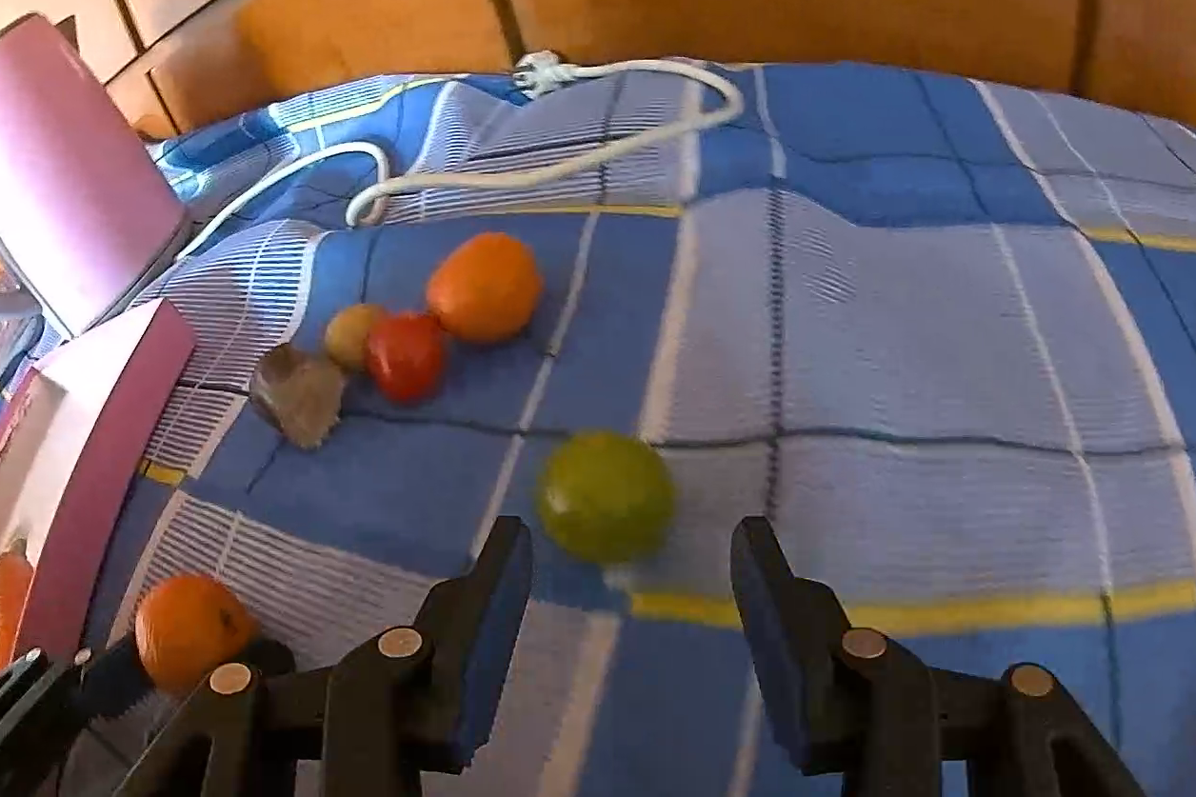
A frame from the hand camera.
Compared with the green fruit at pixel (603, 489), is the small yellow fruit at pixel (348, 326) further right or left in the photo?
left
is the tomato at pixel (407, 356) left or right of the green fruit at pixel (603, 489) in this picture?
left
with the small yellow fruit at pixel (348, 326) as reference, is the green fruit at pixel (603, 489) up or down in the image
down
